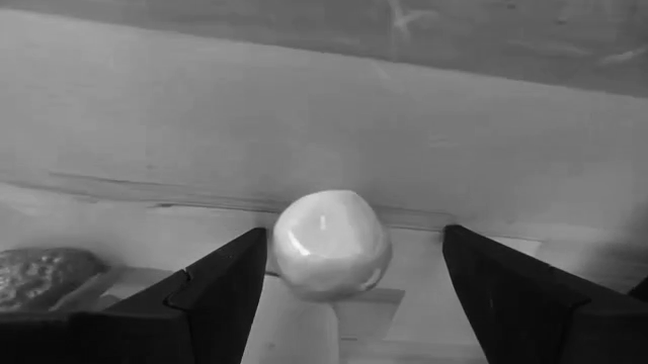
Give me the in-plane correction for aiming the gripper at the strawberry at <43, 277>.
98 mm to the left, 6 mm down

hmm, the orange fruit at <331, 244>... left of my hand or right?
left

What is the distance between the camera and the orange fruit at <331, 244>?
79 mm

